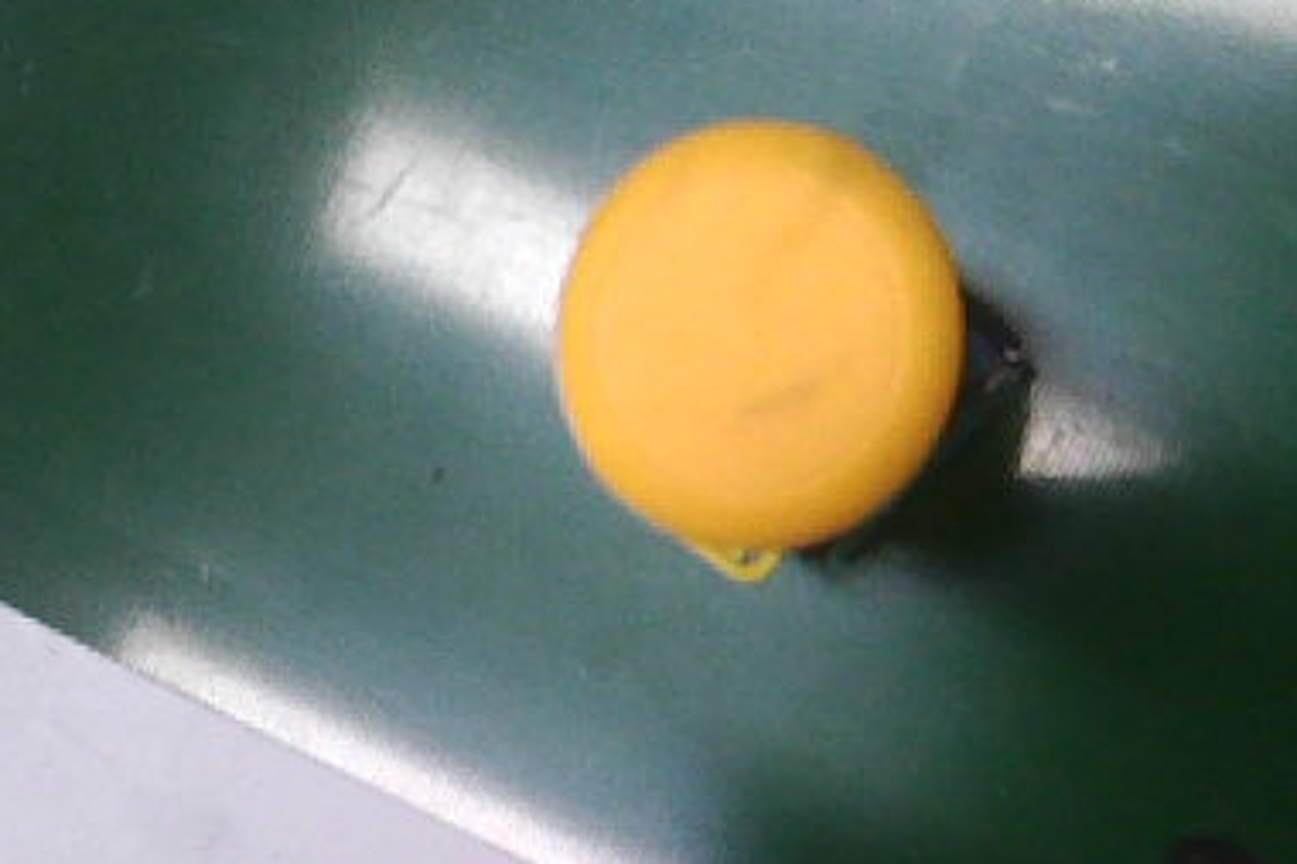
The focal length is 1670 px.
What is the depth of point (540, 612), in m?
0.230
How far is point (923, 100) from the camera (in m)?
0.217
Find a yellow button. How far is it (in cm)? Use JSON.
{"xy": [762, 302], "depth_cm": 14.1}
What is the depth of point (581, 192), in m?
0.227
